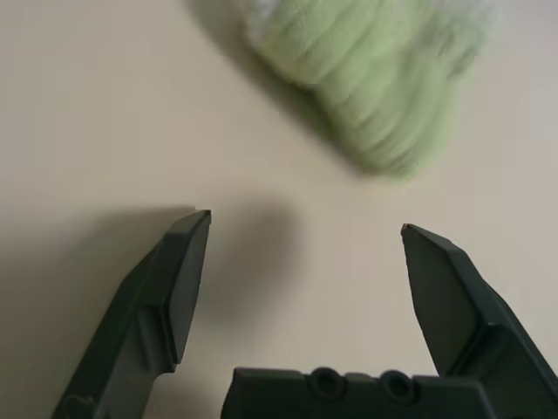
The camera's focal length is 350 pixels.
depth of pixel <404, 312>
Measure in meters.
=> It's 0.189 meters away.
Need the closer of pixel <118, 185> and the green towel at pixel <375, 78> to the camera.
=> Closer: pixel <118, 185>
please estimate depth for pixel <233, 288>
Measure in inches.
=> That's 6.2 inches.
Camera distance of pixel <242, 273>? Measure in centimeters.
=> Around 16.1 centimeters.
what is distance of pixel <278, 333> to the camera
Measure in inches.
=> Pixel <278, 333> sits about 6.3 inches away.
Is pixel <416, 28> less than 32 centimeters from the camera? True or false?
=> true
